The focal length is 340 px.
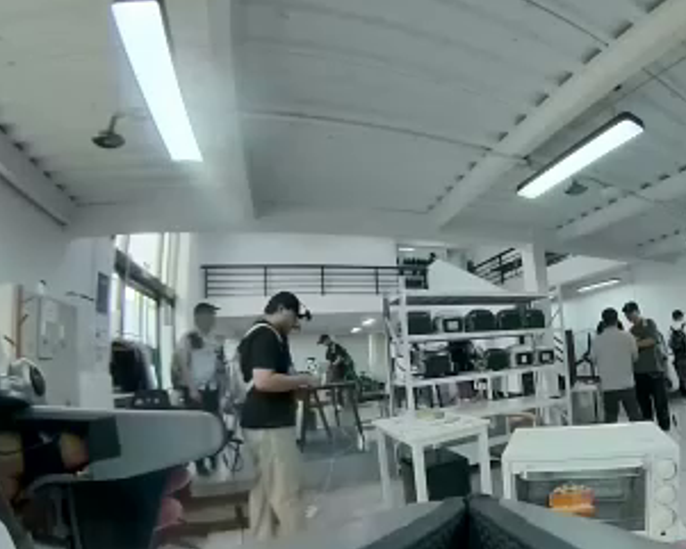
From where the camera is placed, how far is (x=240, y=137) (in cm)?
232.5

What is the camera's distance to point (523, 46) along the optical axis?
1.630 meters

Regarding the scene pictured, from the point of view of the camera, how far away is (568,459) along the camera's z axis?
57.8cm

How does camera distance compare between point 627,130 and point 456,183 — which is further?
point 456,183

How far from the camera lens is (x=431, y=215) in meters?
3.873

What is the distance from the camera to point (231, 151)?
8.142 feet

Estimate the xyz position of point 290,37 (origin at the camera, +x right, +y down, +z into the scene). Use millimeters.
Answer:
(-357, -1276, 1806)

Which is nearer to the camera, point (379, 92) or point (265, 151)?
point (379, 92)

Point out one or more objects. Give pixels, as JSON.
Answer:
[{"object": "toaster oven", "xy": [591, 479]}]

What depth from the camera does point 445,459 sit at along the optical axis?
216.6 centimetres

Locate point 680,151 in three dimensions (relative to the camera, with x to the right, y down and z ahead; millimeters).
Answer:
(2887, -1293, 2064)

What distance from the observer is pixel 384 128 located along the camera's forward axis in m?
2.501

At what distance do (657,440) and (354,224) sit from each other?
11.441 feet

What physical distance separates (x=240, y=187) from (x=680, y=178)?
166.94 inches

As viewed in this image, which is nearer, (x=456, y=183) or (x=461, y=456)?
(x=461, y=456)

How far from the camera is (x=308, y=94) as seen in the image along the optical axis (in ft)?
7.373

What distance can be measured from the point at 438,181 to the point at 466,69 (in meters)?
1.419

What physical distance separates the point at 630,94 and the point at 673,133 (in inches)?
29.79
